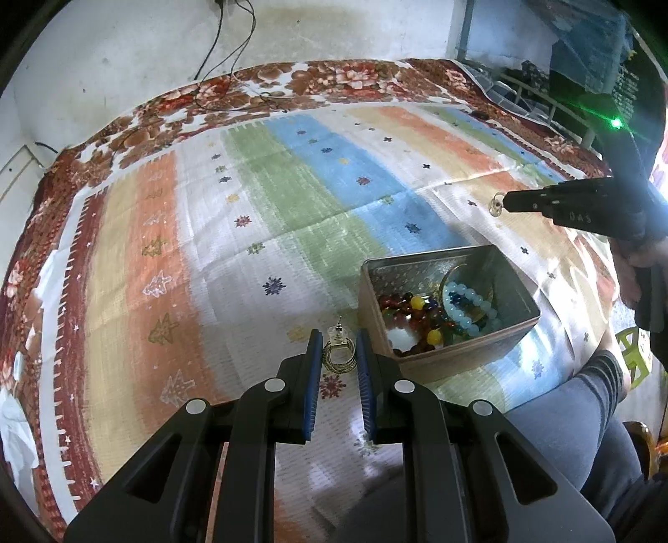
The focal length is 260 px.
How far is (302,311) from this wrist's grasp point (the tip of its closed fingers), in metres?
0.121

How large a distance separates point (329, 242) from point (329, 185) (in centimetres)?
11.7

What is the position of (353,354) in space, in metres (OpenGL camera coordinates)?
(0.007, -0.037, -0.117)

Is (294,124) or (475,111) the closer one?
(294,124)

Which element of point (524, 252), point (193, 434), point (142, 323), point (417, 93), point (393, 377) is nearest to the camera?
point (193, 434)

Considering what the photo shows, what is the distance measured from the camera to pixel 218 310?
24.1cm

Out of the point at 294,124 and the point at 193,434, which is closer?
the point at 193,434

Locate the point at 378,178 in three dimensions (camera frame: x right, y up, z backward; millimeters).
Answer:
(63, 156, -387)

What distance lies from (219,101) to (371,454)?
3.053 ft

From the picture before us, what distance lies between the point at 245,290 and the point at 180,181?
293 millimetres

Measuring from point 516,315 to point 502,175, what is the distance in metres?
0.414

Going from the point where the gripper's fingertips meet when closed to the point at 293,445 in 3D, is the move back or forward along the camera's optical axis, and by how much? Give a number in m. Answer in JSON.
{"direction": "forward", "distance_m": 0.036}

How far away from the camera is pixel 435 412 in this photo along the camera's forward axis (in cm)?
6.2

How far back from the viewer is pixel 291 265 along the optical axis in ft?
0.915

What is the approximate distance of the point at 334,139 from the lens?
1.541 ft

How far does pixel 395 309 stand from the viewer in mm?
245

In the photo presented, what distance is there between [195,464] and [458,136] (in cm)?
75.1

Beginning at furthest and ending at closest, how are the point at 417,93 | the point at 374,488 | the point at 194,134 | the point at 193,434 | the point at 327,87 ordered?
1. the point at 417,93
2. the point at 327,87
3. the point at 194,134
4. the point at 374,488
5. the point at 193,434

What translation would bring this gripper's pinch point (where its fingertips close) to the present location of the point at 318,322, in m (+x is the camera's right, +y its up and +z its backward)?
(-0.019, -0.009, -0.111)

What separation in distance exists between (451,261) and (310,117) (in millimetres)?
538

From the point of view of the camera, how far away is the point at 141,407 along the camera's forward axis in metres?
0.167

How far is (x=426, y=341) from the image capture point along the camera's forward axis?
21.4cm

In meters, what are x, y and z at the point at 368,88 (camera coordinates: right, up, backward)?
(0.112, 0.692, -0.759)

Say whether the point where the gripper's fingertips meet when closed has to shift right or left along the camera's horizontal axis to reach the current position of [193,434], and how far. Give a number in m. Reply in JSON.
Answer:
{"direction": "left", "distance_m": 0.038}

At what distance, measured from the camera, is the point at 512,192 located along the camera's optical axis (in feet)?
0.658

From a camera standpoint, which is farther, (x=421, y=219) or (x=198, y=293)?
(x=421, y=219)

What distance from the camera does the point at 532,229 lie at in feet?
1.124
